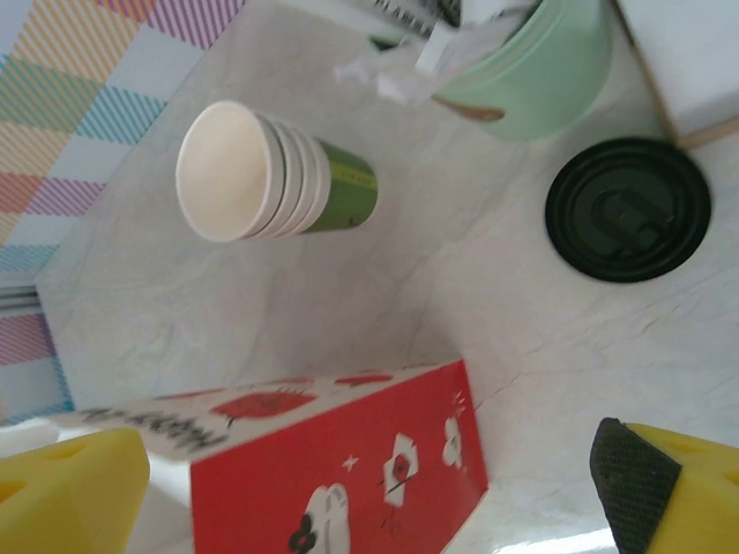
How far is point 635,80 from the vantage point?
11.67 inches

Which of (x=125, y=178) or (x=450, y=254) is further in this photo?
(x=125, y=178)

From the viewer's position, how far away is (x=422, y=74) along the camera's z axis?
0.156 m

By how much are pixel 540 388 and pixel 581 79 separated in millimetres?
216

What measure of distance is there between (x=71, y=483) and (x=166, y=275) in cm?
55.6

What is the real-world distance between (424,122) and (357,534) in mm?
307

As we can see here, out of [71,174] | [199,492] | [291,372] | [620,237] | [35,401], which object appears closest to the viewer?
[199,492]

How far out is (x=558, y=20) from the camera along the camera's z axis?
7.78 inches

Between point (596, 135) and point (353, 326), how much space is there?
0.254 metres

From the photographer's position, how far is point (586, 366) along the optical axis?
325mm

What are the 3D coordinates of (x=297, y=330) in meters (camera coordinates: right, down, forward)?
(-0.069, 0.054, 0.472)

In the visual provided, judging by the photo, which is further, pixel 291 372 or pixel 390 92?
pixel 291 372

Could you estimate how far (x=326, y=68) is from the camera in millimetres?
429

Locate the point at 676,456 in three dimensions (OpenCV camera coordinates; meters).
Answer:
(0.050, 0.029, 0.072)

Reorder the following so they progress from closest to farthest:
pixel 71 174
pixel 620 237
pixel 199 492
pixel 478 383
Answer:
pixel 199 492
pixel 620 237
pixel 478 383
pixel 71 174

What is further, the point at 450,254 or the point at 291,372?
the point at 291,372

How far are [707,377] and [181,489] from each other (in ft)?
1.026

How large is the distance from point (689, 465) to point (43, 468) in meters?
0.103

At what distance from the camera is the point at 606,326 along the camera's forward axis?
12.47 inches

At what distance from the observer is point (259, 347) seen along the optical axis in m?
0.503

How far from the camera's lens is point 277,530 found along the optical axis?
0.557 feet

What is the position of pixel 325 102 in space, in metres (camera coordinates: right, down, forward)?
(-0.037, -0.168, 0.431)

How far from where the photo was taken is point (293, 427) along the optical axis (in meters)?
0.188
